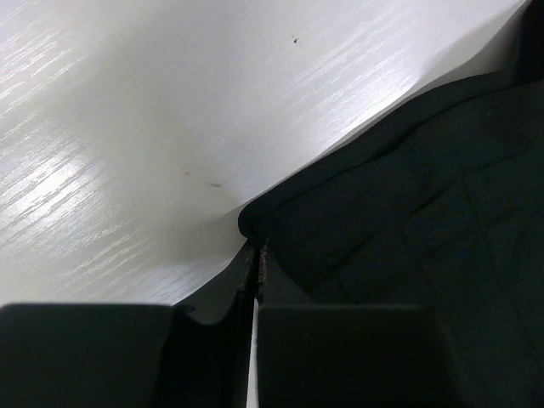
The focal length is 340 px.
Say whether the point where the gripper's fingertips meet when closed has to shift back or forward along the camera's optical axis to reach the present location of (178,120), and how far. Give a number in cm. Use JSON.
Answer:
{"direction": "back", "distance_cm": 2.4}

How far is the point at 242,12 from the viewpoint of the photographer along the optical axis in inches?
4.72

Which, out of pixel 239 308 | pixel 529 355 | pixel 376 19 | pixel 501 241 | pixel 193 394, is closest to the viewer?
pixel 193 394

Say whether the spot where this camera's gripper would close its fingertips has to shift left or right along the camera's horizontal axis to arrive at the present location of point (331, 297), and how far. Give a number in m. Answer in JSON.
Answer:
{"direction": "right", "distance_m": 0.036}

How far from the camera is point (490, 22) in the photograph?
6.05 inches

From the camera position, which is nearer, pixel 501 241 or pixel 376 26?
pixel 376 26

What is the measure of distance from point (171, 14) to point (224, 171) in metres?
0.058

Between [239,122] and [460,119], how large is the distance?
10.8 cm

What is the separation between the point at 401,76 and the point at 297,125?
5.4 cm

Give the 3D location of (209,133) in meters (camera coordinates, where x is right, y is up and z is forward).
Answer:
(-0.024, 0.029, 0.130)

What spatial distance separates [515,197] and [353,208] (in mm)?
99

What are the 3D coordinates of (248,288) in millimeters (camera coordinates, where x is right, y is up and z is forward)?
(-6, -22, 91)

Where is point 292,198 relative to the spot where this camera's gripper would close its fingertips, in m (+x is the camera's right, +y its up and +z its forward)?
(0.015, 0.021, 0.002)

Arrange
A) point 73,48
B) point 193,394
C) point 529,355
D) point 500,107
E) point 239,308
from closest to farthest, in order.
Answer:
point 193,394 → point 239,308 → point 73,48 → point 500,107 → point 529,355

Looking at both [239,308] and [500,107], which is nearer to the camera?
[239,308]

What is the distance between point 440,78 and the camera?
155 mm

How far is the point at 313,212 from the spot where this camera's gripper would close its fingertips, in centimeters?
2.9

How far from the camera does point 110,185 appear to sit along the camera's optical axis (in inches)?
4.92

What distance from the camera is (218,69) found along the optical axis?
0.406 ft

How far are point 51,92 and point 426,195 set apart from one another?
6.48 inches

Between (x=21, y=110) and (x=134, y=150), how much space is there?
0.119 feet

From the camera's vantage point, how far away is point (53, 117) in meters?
0.112

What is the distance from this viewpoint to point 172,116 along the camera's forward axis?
4.87 inches

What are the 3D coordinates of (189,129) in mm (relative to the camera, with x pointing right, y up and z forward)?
(-32, 30, 127)

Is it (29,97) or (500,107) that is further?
(500,107)

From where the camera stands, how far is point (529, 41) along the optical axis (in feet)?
0.533

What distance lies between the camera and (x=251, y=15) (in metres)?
0.121
